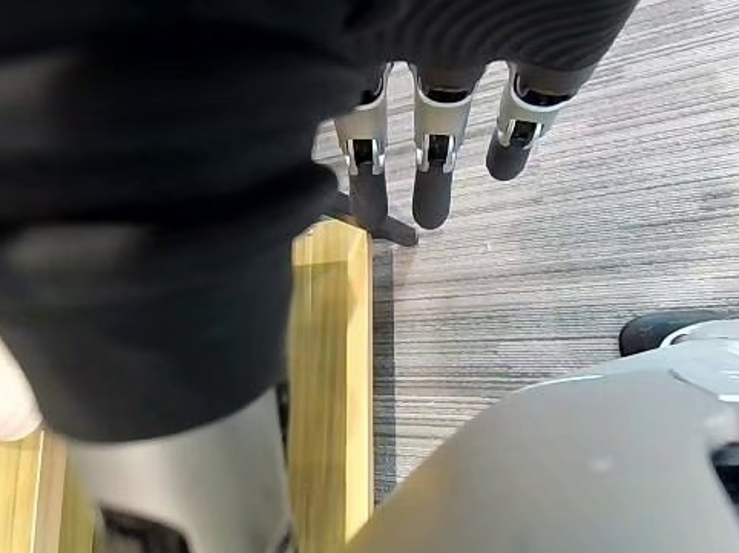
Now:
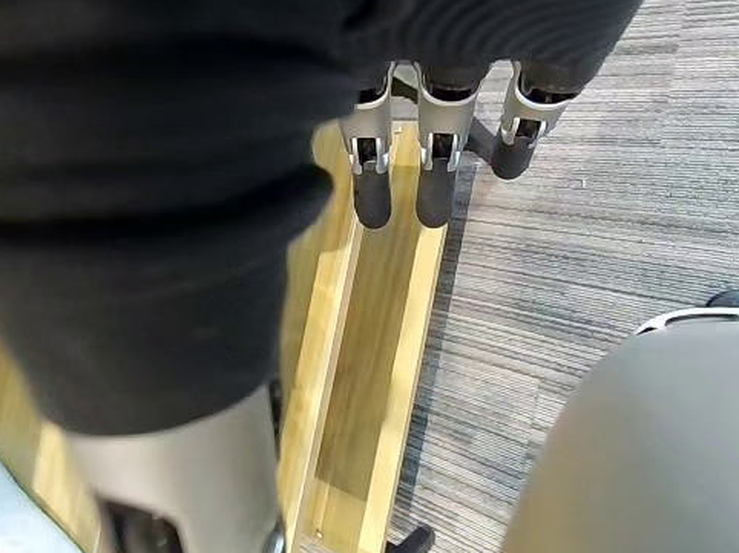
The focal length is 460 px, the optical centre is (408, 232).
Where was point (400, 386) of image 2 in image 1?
[356, 484]
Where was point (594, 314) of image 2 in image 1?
[527, 366]
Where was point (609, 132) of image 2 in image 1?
[500, 199]
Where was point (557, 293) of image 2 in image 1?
[490, 353]
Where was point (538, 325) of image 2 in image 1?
[481, 388]
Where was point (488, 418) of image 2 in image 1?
hidden
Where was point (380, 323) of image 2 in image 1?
[325, 423]
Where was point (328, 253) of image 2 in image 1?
hidden
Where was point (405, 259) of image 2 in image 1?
[338, 354]
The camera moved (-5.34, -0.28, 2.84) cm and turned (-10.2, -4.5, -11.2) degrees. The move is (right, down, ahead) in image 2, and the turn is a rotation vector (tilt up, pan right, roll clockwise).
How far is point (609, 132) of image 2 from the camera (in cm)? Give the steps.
In image 1: (500, 199)
Lens distortion: small
Corrected for the turn = (500, 199) rotated by (10.2, 4.5, 11.2) degrees = (554, 137)
Parallax in x = 554 - 609 = -55 px
Pixels from centre = 554 - 408 = 146 px
Depth = (focal length × move right - pixels from centre × move ahead) / parallax = (460 × (-5.34) - 146 × 2.84) / (-55) = (-2456.4 - 414.64) / (-55) = -2871.04 / (-55) = 52.2 cm
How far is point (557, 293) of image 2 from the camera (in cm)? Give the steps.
In image 1: (490, 353)
Lens distortion: small
Corrected for the turn = (490, 353) rotated by (10.2, 4.5, 11.2) degrees = (507, 287)
Parallax in x = 507 - 557 = -50 px
Pixels from centre = 507 - 408 = 99 px
Depth = (focal length × move right - pixels from centre × move ahead) / parallax = (460 × (-5.34) - 99 × 2.84) / (-50) = (-2456.4 - 281.16) / (-50) = -2737.56 / (-50) = 54.8 cm
